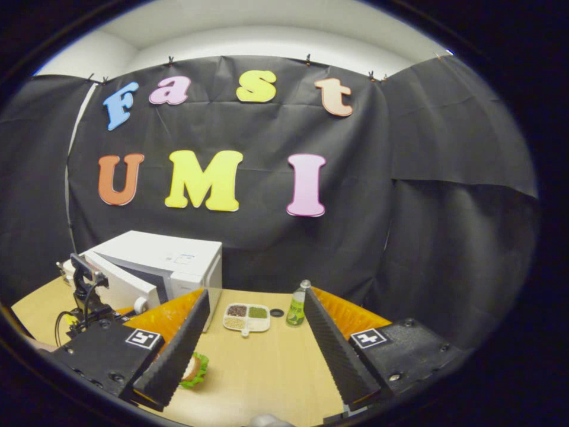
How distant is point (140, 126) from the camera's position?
688mm

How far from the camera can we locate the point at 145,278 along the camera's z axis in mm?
394

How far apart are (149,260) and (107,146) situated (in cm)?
88.7

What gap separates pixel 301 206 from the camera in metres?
0.860

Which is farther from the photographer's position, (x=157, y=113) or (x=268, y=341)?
(x=157, y=113)

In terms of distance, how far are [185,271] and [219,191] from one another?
503 mm

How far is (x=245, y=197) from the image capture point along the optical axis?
83.7 cm

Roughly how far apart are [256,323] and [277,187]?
0.632 meters

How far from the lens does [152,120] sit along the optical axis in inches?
27.54

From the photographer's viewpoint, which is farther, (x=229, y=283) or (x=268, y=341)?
(x=229, y=283)

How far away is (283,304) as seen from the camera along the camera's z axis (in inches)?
26.51

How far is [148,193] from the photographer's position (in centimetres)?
74.5

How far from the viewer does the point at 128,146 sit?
27.13 inches

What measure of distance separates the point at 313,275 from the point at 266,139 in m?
0.776

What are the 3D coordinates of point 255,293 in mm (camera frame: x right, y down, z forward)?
(-110, 384, 730)

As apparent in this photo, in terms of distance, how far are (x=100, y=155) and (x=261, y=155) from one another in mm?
956

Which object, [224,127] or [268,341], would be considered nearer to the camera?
[268,341]

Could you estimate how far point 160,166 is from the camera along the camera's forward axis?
2.436ft

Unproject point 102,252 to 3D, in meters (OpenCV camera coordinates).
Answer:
(-0.570, 0.142, 0.383)

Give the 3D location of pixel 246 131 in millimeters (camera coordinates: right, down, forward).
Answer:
(-161, -435, 803)

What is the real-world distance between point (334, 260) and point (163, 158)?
40.00 inches
